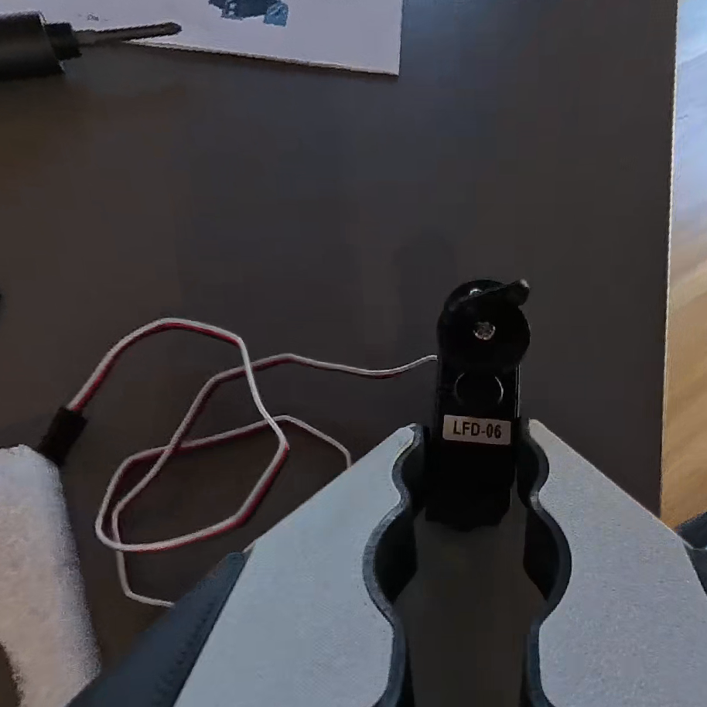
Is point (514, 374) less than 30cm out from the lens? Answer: yes
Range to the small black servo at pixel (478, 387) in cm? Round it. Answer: around 14cm
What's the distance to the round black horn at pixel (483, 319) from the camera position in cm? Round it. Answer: around 14cm
